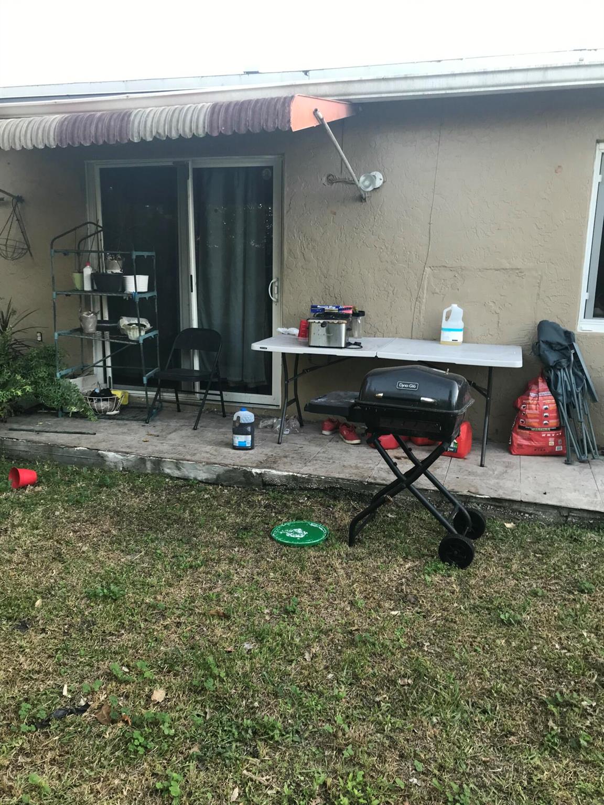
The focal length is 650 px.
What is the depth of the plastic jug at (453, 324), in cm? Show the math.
Opposite edges: (454, 304), (451, 344)
Physical size ≈ 29.6 cm
Apparent size = √((454 − 451)² + (344 − 304)²) = 40 px
Distance from the camera = focal length × physical size ÷ apparent size = 650 × 29.6 ÷ 40 = 481.0 cm
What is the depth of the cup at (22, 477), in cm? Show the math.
Opposite edges: (8, 478), (37, 478)
Physical size ≈ 19.1 cm
Apparent size = 37 − 8 = 29 px
Distance from the camera = focal length × physical size ÷ apparent size = 650 × 19.1 ÷ 29 = 428.1 cm
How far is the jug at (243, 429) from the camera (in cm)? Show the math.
Opposite edges: (244, 408), (242, 450)
Physical size ≈ 30.3 cm
Apparent size = √((244 − 242)² + (450 − 408)²) = 42 px
Distance from the camera = focal length × physical size ÷ apparent size = 650 × 30.3 ÷ 42 = 468.9 cm
